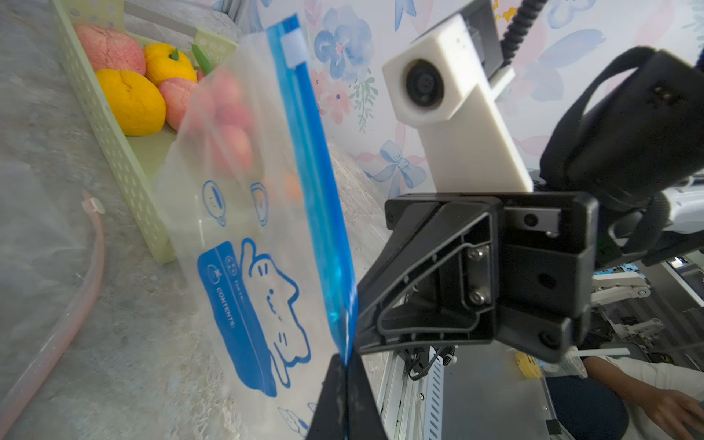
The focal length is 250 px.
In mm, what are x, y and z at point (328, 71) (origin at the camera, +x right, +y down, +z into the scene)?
(-47, -361, 626)

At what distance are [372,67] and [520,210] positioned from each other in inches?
23.15

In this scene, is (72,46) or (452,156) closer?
(452,156)

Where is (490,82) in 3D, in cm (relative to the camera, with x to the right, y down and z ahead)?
(6.7, -6.1, 11.4)

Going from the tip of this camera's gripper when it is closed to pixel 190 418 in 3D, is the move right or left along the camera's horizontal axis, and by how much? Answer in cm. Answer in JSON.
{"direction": "left", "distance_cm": 13.1}

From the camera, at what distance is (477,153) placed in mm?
121

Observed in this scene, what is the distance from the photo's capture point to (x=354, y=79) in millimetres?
613

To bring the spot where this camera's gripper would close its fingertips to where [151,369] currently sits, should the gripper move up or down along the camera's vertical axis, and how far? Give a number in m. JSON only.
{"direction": "down", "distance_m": 0.064}

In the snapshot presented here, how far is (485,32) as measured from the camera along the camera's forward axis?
102 millimetres

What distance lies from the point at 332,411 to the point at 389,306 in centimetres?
4.5

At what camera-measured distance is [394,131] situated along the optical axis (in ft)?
2.074

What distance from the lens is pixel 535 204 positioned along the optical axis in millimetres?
111

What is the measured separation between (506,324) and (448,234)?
5.5 centimetres

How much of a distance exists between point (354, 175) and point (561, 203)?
1.688 feet

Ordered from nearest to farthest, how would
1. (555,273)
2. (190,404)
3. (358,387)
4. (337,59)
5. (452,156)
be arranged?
(358,387)
(555,273)
(452,156)
(190,404)
(337,59)

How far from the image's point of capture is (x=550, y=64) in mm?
474

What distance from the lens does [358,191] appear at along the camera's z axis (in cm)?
57.7

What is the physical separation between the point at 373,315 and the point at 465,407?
476mm

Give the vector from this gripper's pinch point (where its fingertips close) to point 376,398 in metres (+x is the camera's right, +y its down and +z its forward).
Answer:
(0.040, 0.170, 0.236)

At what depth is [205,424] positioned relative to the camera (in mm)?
209

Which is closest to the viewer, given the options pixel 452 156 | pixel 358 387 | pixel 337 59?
pixel 358 387

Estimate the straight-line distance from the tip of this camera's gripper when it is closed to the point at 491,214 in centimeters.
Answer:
8.4

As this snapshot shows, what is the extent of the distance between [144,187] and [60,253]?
0.087 m

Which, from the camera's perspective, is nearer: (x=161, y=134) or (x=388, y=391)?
(x=161, y=134)

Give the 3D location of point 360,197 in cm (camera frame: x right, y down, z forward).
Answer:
(3.0, -5.6, 57.0)

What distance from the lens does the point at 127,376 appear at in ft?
0.635

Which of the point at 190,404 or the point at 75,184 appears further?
the point at 75,184
